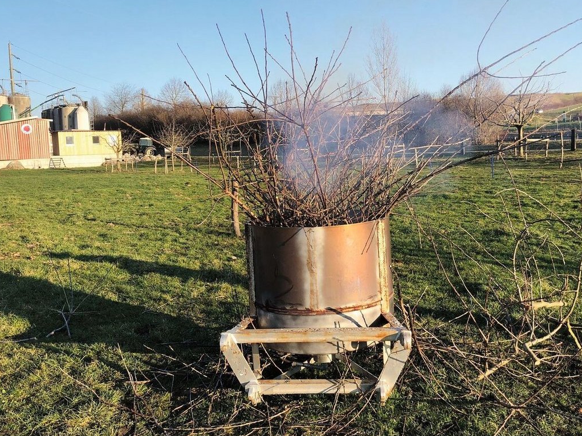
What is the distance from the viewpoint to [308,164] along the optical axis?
331 centimetres

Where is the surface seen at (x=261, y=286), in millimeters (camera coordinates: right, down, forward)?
(-164, 389, 2955)

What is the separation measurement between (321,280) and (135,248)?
5275 millimetres

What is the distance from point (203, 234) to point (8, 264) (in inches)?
109

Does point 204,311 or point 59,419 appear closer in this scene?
point 59,419

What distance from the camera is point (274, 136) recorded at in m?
3.33

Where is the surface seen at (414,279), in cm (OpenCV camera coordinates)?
(126, 63, 528)

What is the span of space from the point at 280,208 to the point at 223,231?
5607mm

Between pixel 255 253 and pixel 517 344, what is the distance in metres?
1.76

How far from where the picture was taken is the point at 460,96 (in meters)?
4.27

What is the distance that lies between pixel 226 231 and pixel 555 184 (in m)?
9.50

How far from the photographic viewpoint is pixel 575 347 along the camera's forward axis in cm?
351

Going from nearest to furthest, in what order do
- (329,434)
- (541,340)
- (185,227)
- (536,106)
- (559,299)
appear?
(329,434) < (541,340) < (559,299) < (536,106) < (185,227)

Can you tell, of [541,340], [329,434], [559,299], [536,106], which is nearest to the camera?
[329,434]

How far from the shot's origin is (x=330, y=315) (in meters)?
2.81

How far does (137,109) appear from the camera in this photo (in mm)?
40541

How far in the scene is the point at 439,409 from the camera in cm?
288

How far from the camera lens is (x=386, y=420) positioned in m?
2.79

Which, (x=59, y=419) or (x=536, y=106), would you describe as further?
(x=536, y=106)

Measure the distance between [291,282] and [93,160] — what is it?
120ft

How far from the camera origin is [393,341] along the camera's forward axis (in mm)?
2747

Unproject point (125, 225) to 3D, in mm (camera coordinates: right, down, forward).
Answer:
(-3021, 139, 9600)

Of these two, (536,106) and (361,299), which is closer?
(361,299)
